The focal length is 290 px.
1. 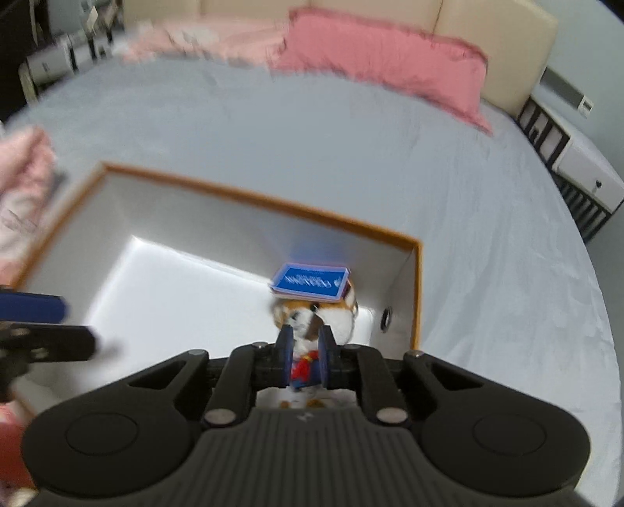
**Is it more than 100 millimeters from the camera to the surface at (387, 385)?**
No

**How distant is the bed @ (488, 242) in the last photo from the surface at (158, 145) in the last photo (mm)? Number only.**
562

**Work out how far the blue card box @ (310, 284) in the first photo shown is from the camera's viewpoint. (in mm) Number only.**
238

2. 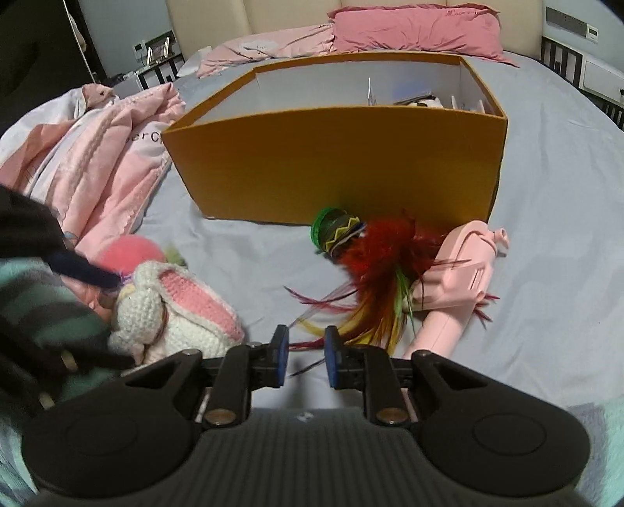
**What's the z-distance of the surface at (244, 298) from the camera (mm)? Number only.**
242

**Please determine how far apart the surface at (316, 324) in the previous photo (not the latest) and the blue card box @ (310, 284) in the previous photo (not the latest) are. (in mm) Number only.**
44

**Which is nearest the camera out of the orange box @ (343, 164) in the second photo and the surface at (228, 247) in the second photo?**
orange box @ (343, 164) in the second photo

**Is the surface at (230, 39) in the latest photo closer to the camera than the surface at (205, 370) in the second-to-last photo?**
No

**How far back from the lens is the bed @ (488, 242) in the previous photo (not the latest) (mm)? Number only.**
393

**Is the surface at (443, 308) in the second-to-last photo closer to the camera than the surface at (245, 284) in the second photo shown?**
No

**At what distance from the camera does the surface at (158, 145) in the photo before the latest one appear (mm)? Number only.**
425

